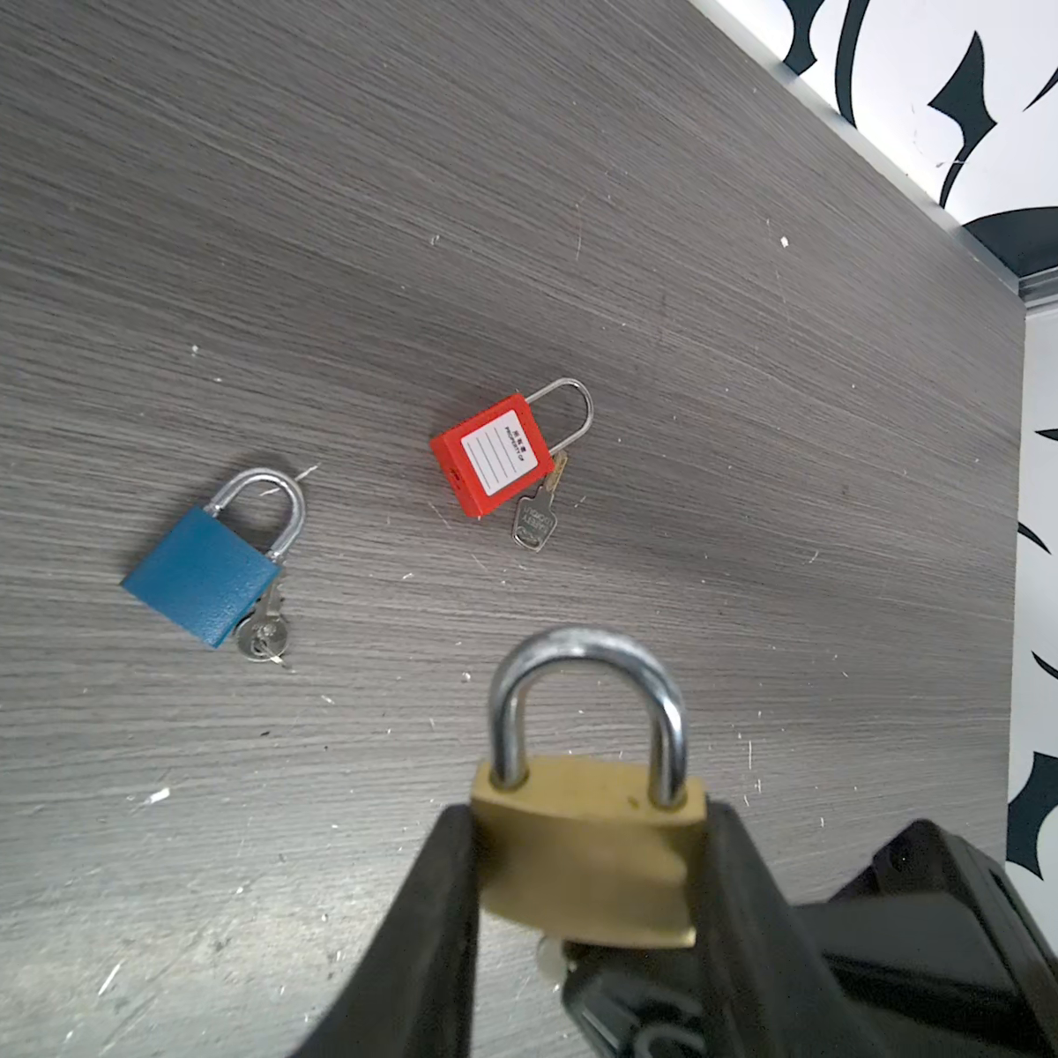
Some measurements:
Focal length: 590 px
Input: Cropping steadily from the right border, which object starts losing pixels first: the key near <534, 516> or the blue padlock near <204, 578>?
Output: The key.
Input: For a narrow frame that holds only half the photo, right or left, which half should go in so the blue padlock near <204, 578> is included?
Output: Left.
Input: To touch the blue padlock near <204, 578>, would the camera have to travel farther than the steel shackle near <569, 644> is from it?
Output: Yes.
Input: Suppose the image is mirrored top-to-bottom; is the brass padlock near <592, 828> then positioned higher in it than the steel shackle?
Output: Yes.
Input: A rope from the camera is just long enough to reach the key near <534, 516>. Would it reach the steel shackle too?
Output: Yes.
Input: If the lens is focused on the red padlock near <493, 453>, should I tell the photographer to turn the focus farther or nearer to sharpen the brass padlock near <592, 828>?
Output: Nearer.
